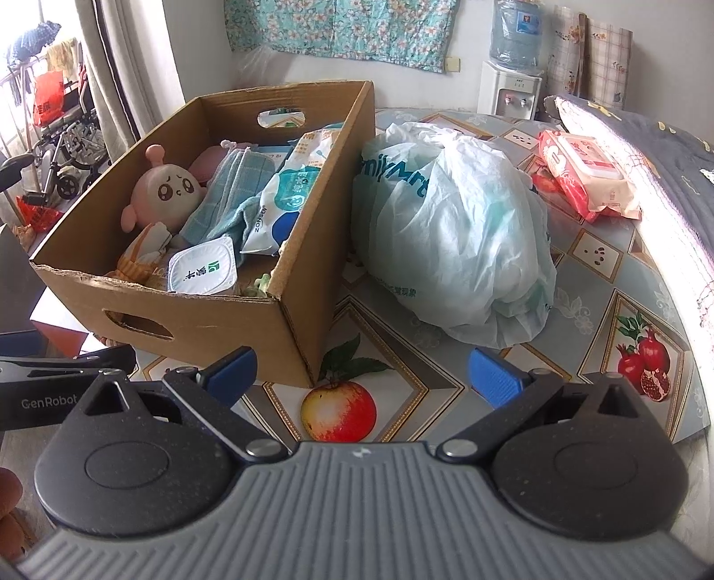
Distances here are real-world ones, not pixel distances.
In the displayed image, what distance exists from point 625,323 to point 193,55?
1805 millimetres

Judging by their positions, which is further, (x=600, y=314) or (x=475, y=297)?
(x=600, y=314)

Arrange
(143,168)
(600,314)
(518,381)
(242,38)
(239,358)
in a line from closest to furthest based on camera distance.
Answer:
(518,381) < (239,358) < (600,314) < (143,168) < (242,38)

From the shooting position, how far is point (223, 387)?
3.83 inches

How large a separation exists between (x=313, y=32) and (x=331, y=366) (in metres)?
1.818

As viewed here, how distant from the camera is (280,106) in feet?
1.491

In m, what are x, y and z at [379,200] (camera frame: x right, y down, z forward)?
(0.015, -0.060, 0.278)

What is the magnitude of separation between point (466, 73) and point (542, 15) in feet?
1.922

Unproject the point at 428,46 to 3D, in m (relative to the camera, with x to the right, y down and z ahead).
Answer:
(0.354, -1.201, 1.470)

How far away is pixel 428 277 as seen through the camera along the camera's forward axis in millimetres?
243

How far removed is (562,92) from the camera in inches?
54.76

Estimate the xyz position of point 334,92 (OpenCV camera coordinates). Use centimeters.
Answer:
(-3.9, -25.6, 42.9)

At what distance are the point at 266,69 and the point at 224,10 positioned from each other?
0.469 meters

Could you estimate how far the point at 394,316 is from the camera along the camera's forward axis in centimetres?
29.3

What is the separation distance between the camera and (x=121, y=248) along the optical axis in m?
0.327

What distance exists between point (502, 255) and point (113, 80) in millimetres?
1713

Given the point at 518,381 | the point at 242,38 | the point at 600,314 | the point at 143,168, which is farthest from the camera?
the point at 242,38

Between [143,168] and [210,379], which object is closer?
[210,379]

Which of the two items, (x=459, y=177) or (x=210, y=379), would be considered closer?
(x=210, y=379)

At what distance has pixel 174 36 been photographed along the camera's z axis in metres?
1.037

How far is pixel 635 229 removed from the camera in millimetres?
358

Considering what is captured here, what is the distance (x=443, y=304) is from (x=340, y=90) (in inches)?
13.73

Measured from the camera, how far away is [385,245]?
0.875ft
